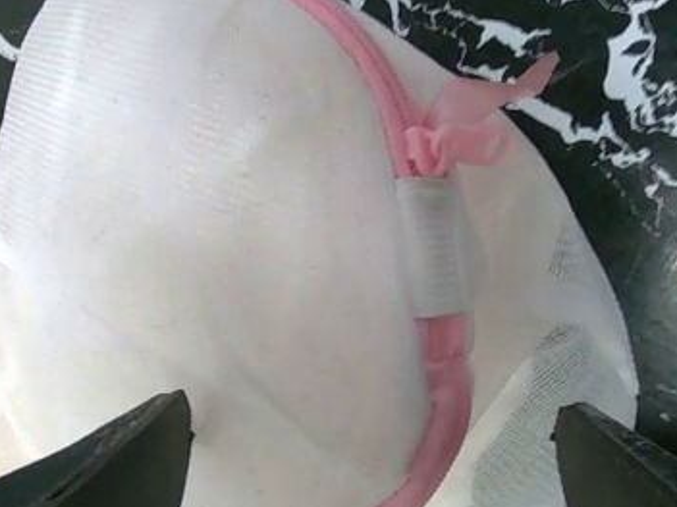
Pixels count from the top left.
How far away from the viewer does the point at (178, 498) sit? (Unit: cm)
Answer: 13.7 cm
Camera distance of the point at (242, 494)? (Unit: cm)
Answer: 14.3 cm
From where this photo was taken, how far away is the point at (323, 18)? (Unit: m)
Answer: 0.146 m
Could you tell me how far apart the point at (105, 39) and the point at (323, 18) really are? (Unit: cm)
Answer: 4.8 cm
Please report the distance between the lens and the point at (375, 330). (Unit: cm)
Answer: 13.4 cm
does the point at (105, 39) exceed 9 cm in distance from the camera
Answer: yep
